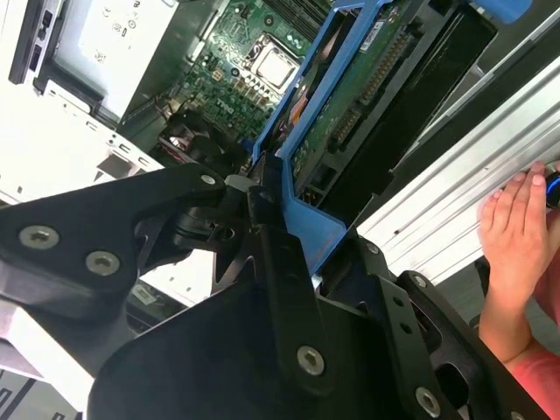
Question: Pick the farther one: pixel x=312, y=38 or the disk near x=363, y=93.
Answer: Pixel x=312, y=38.

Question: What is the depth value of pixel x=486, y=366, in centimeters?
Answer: 9.3 centimeters.

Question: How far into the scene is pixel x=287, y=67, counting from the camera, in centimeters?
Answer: 43.5 centimeters.

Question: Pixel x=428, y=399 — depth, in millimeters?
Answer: 71 millimeters.

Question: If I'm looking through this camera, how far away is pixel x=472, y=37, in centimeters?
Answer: 10.6 centimeters.

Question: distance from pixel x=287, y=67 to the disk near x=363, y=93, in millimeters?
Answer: 346 millimeters.

